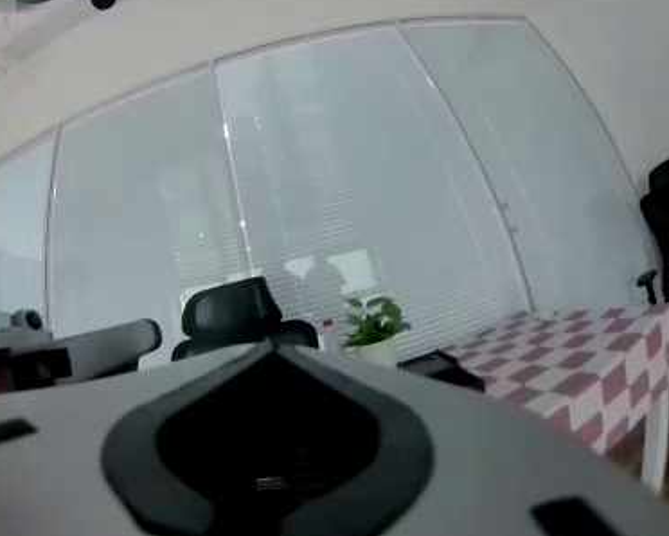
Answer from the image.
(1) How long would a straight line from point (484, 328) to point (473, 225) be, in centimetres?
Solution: 41.1cm
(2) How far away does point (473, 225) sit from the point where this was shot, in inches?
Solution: 43.3in
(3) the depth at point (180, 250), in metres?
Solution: 1.010m
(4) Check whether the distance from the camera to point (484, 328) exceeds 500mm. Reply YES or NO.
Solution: YES
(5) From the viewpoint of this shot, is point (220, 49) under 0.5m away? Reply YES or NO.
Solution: NO
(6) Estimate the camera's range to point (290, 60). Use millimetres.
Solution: 1127mm
